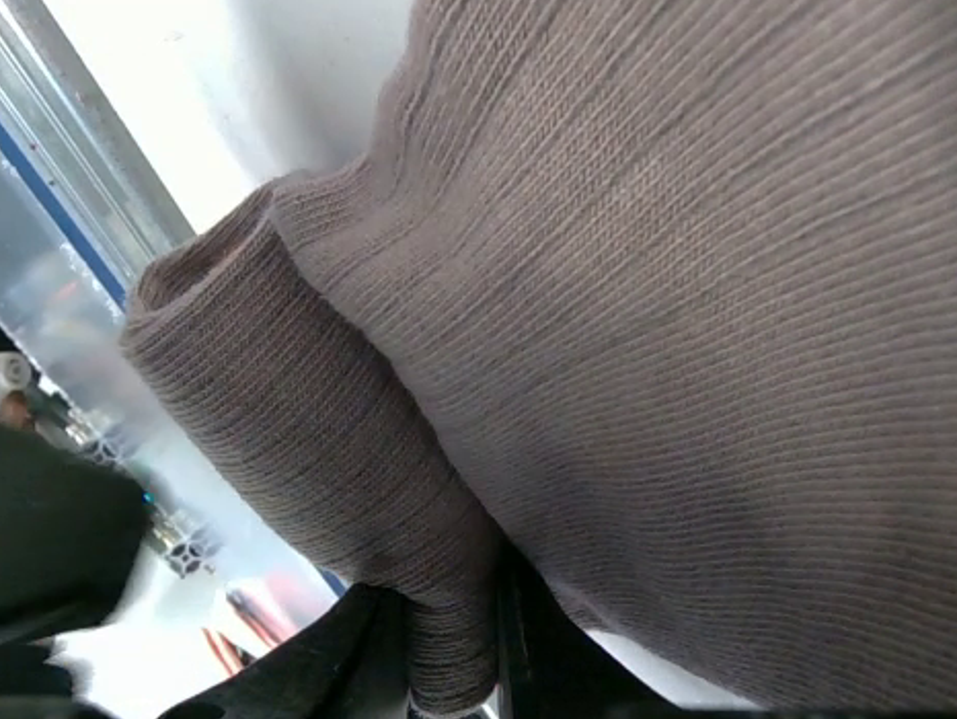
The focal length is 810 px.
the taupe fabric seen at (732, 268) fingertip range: 0.094 meters
